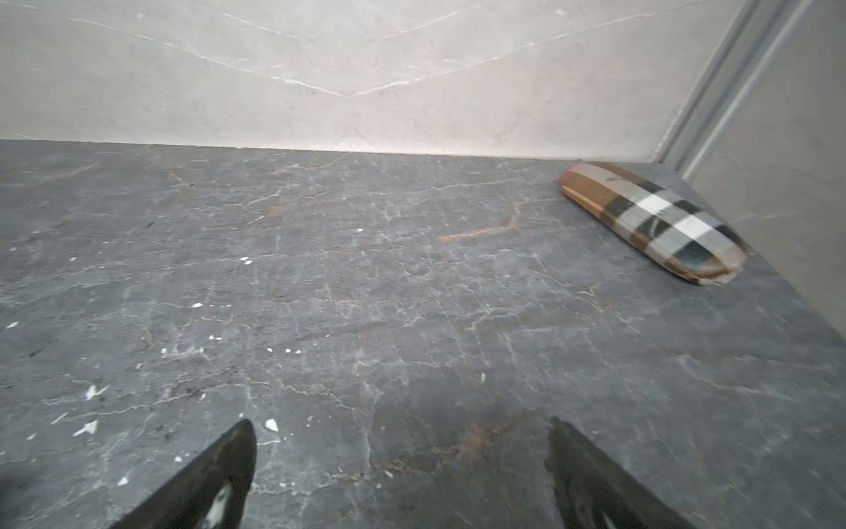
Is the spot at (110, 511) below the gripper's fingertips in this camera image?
yes
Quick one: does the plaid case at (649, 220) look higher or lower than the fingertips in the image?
higher
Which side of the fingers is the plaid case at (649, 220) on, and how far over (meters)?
right: 0.21 m
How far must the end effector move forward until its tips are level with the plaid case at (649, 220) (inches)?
7 in
